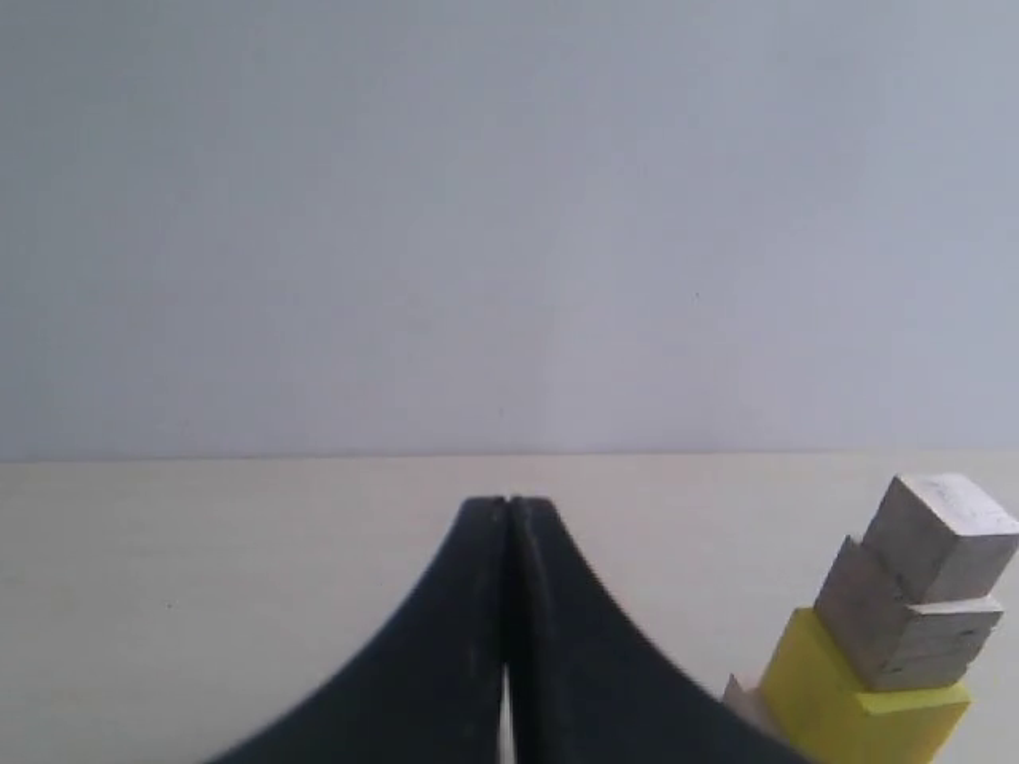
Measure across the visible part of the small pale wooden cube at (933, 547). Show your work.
Physical span ≈ 5.9 cm
Edge pixels: (905, 591), (974, 485)
Span in the image = √((974 - 905)² + (591 - 485)²) = 126 px
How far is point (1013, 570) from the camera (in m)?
0.687
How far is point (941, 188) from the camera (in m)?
0.657
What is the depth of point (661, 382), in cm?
69.5
